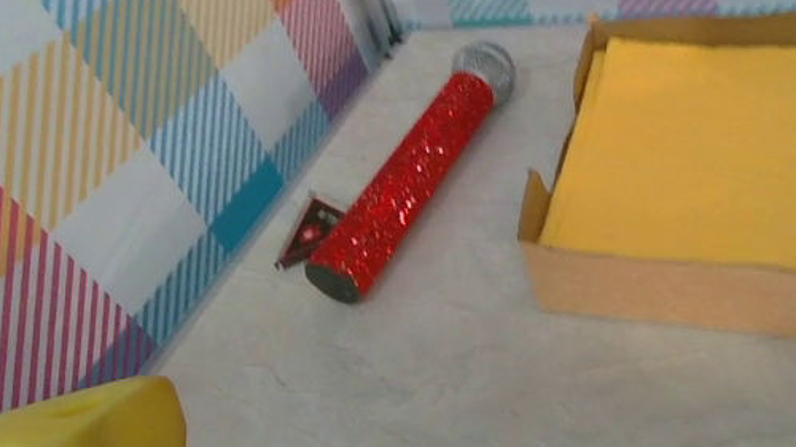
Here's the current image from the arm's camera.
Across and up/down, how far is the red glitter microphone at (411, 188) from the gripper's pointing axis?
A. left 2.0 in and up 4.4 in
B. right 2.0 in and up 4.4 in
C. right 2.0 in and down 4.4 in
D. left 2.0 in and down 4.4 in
D
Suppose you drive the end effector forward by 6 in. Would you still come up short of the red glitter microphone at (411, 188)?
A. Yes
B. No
A
